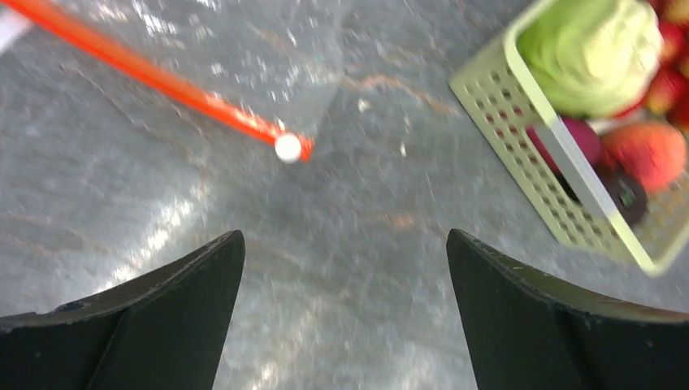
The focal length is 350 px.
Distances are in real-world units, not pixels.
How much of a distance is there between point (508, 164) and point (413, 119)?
0.309 feet

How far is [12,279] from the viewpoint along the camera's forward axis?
7.97 inches

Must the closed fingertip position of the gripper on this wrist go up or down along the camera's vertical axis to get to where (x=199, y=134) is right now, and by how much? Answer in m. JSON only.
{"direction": "up", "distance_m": 0.060}

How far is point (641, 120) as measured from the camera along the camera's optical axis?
29.7cm

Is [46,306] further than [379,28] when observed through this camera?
No

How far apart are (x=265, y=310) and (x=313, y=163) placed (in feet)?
0.361

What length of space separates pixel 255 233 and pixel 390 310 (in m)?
0.121

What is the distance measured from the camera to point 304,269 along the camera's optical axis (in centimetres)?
25.5

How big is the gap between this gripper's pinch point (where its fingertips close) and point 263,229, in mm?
114

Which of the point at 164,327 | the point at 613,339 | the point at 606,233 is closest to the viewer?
the point at 613,339

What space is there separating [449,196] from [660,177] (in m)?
0.173

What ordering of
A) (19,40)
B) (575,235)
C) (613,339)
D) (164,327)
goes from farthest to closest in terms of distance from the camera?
(575,235), (19,40), (164,327), (613,339)

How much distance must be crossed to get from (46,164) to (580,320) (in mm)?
271

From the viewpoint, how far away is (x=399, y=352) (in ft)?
0.909

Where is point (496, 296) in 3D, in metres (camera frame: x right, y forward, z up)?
(0.042, 0.100, -0.029)

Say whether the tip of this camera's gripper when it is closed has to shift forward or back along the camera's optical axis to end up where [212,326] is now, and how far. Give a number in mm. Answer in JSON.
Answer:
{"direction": "back", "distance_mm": 35}

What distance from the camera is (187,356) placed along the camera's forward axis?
0.097 meters

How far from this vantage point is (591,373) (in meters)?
0.062

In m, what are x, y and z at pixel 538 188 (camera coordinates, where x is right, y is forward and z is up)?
(0.160, 0.298, 0.007)

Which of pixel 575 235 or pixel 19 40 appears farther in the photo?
pixel 575 235

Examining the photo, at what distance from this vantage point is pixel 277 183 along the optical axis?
0.823 ft

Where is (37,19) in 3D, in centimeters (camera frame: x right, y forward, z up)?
(-18.0, 20.1, 10.2)

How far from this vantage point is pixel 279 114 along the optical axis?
0.828ft

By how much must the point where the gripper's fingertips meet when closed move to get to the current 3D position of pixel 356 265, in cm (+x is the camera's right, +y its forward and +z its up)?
(0.7, 11.8, -3.4)

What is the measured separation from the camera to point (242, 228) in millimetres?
243

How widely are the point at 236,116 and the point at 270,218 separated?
0.075m

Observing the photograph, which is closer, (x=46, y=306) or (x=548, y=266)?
(x=46, y=306)
